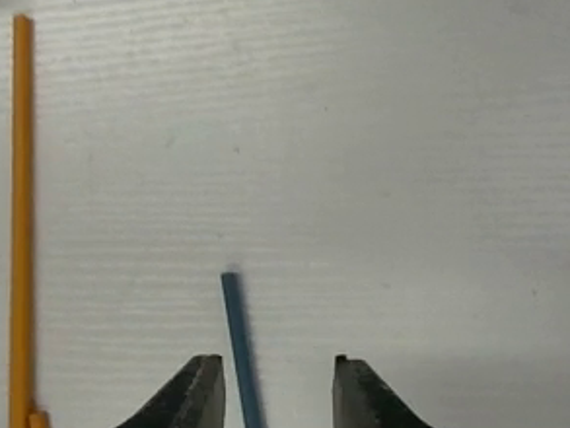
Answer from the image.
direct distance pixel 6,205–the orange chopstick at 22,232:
1.0 cm
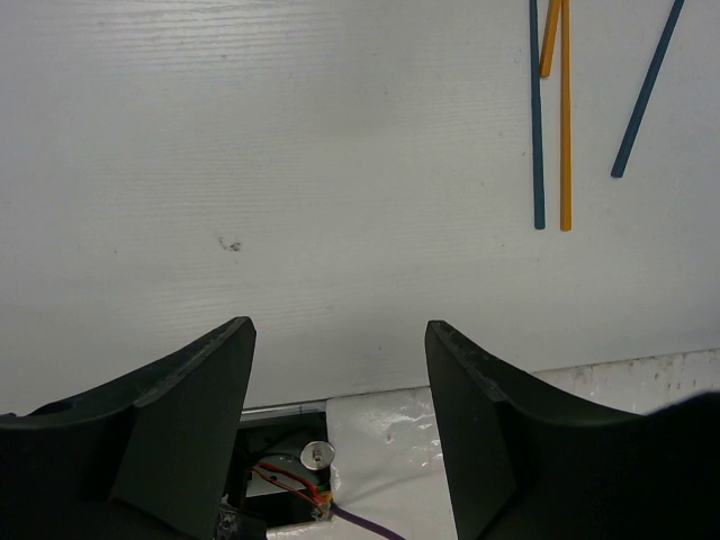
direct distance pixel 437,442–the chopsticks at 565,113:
29.8 cm
